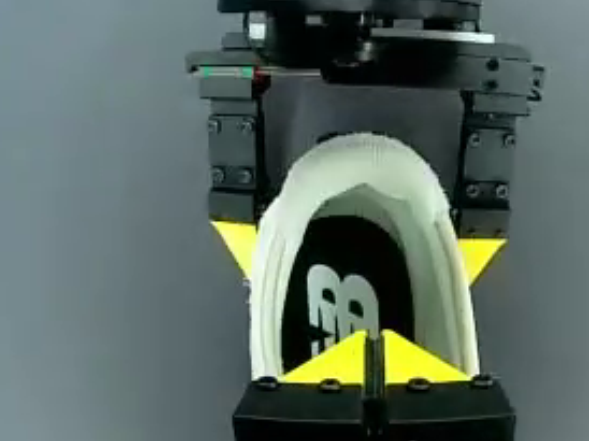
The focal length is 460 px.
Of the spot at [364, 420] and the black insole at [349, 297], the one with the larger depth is the black insole at [349, 297].
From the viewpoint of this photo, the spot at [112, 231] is 24.5 centimetres away.
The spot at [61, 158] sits 25.4 centimetres from the camera.
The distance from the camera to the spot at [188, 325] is 23.5 centimetres.
